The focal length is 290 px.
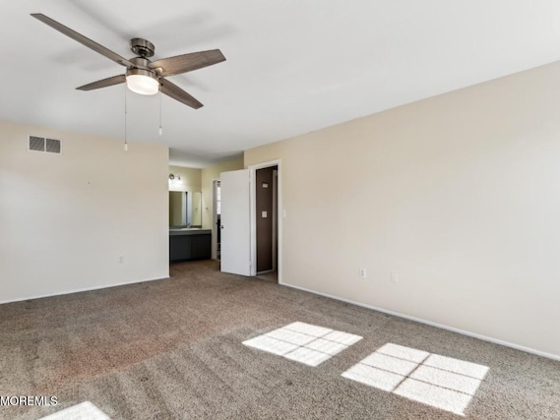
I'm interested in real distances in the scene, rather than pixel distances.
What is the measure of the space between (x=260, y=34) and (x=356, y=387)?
2.52 m

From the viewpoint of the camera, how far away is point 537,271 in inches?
98.7

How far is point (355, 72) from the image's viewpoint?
257cm

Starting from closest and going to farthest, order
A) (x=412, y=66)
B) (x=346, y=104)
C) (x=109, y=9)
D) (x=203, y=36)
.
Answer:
(x=109, y=9), (x=203, y=36), (x=412, y=66), (x=346, y=104)

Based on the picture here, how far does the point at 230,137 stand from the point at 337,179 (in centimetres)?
185

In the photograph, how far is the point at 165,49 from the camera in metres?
2.16

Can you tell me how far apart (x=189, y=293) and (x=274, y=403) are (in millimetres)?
2799

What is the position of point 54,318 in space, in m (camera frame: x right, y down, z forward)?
(-2.58, 1.24, 3.30)

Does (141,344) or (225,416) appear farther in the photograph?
(141,344)

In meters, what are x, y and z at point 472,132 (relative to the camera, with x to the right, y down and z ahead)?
(1.85, -0.75, 2.84)

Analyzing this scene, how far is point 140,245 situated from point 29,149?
2077mm

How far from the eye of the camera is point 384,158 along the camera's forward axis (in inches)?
139

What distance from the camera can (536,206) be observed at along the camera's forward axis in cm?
250

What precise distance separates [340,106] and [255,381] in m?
2.87

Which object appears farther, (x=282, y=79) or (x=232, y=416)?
(x=282, y=79)

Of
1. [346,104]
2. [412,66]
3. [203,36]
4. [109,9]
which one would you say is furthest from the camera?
[346,104]

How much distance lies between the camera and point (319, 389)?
6.59ft

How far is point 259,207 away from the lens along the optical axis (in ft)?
18.5

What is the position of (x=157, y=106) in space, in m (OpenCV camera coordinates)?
(-1.39, -1.18, 3.31)

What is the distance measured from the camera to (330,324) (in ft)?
10.4

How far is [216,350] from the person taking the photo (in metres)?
2.54

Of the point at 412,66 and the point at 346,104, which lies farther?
the point at 346,104

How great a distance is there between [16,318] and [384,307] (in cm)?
426
